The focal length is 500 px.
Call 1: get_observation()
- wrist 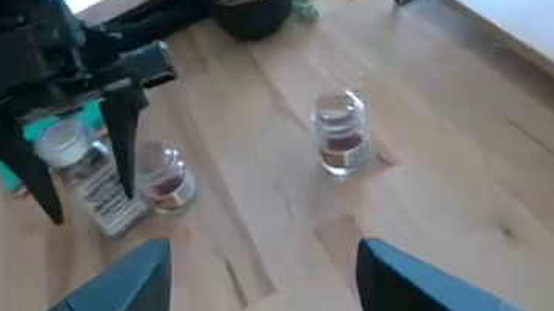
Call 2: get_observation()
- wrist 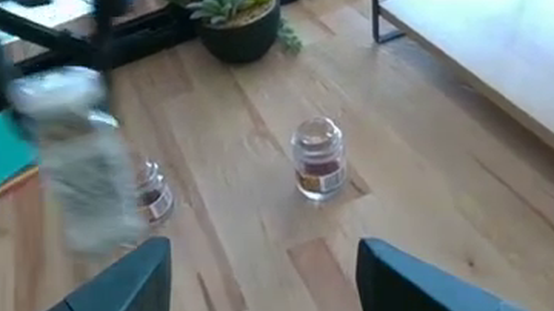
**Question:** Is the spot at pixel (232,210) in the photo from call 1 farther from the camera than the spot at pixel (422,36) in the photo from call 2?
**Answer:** no

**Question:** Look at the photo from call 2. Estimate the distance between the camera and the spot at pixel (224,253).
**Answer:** 15.5 inches

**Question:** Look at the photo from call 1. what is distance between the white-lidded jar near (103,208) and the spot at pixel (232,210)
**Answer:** 4.3 inches

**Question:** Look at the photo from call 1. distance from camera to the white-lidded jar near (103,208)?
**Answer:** 15.9 inches

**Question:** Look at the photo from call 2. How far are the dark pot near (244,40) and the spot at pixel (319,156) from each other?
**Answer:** 8.4 inches

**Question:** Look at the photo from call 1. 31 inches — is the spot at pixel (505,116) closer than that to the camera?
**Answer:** yes

